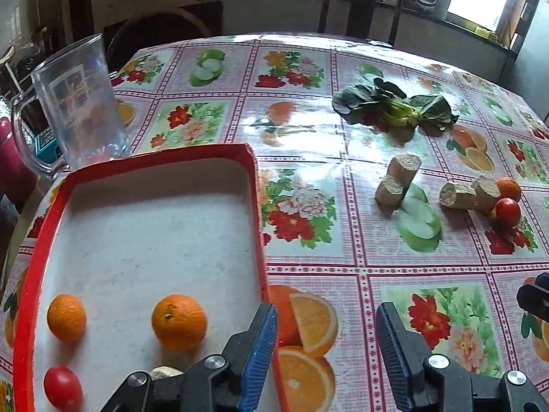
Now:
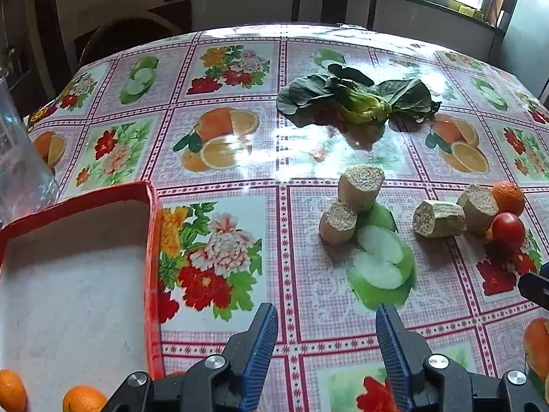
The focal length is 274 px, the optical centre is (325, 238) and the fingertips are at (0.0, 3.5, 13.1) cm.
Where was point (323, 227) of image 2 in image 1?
[379, 191]
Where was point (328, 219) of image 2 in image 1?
[384, 185]
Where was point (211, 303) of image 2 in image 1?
[298, 237]
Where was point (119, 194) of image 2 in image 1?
[213, 152]
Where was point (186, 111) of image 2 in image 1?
[256, 100]
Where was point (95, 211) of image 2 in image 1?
[184, 165]
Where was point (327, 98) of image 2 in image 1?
[373, 104]
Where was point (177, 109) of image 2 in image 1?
[248, 97]
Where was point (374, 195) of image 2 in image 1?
[413, 175]
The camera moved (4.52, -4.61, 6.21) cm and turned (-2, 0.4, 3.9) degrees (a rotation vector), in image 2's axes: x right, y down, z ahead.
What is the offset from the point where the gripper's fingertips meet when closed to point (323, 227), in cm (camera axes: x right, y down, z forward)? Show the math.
Match in image 1: (379, 191)
Lens distortion: small
With the camera's turn undone = (379, 191) rotated by (2, -0.4, -3.9) degrees = (374, 178)
Disparity in x = 374 - 323 = 51 px
Pixels from centre = 374 - 325 = 49 px
Depth = (focal length × move right - pixels from centre × move ahead) / disparity = (274 × 4.52 - 49 × 6.21) / 51 = (1238.48 - 304.29) / 51 = 934.19 / 51 = 18.3 cm
Right of the camera = (x - centre x) × depth / focal length = (323 - 325) × 18.3 / 274 = -0.1 cm
Down from the camera = (y - centre y) × depth / focal length = (227 - 238) × 18.3 / 274 = -0.7 cm
Offset = (right, down, depth) - fingertips = (-0.1, -0.7, 18.3) - (0.0, 3.5, 13.1) = (-0.1, -4.2, 5.2) cm
Between the fingers? no
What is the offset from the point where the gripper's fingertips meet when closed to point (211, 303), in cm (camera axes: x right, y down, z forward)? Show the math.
Match in image 1: (298, 237)
Lens distortion: too large to triangulate
Depth by eye ≈ 14.9 cm
Right of the camera ≈ -6.8 cm
Down from the camera ≈ 3.9 cm
Offset = (right, down, depth) - fingertips = (-6.8, 3.9, 14.9) - (0.0, 3.5, 13.1) = (-6.8, 0.4, 1.8) cm
Between the fingers? no
